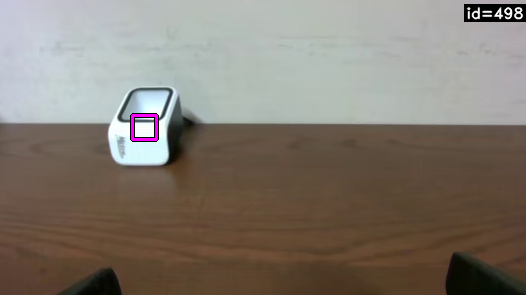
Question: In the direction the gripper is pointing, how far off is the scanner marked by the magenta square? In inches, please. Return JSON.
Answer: {"value_in": 14.4}

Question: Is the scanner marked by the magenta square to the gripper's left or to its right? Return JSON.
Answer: {"value": "left"}

